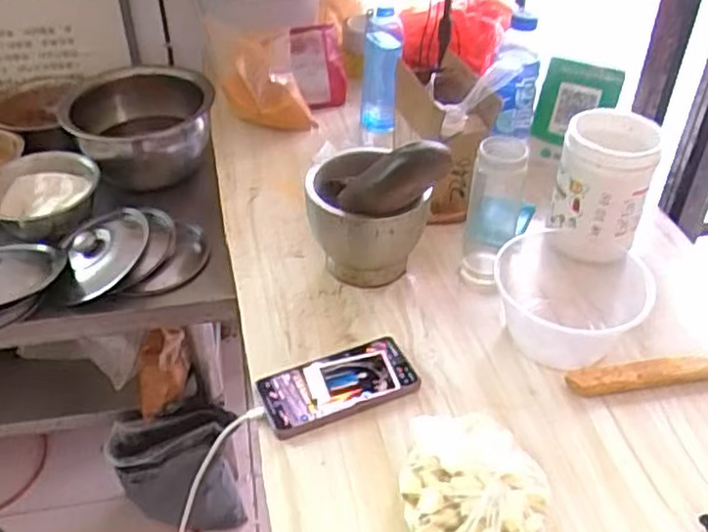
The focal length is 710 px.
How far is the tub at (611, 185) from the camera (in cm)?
85.9
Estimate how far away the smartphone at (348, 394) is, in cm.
74.2
